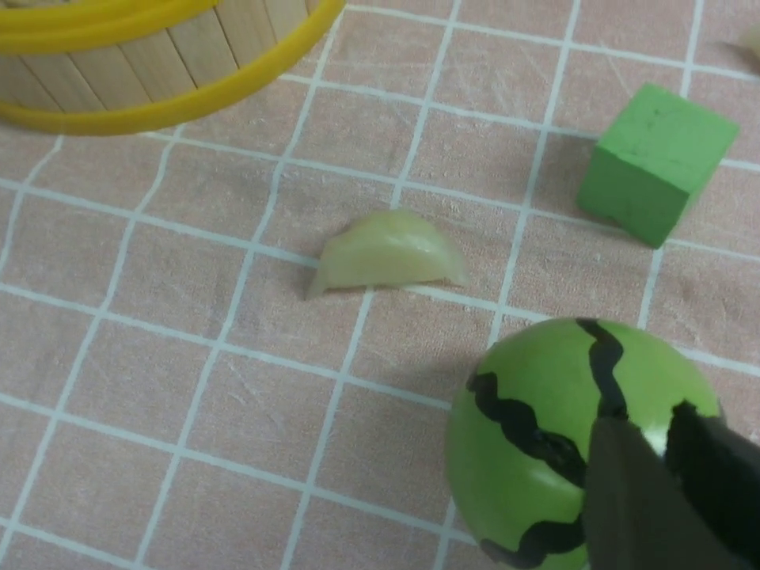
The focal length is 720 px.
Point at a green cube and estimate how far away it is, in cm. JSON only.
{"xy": [662, 147], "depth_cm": 23.7}
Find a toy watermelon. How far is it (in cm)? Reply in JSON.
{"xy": [577, 370], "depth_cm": 18.0}
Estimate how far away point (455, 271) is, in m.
0.26
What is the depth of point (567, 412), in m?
0.17
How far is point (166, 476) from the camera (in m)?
0.25
